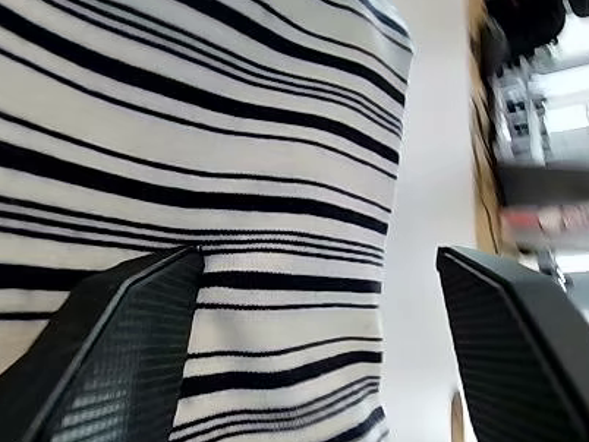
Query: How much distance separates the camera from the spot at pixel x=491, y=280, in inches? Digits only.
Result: 3
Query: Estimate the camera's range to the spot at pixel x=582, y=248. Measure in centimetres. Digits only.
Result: 66
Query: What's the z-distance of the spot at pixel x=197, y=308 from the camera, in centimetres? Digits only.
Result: 10
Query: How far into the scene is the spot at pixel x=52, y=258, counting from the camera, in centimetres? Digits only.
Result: 9
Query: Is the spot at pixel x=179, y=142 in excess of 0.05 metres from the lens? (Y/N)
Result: Y
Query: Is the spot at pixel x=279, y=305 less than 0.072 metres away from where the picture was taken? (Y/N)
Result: N
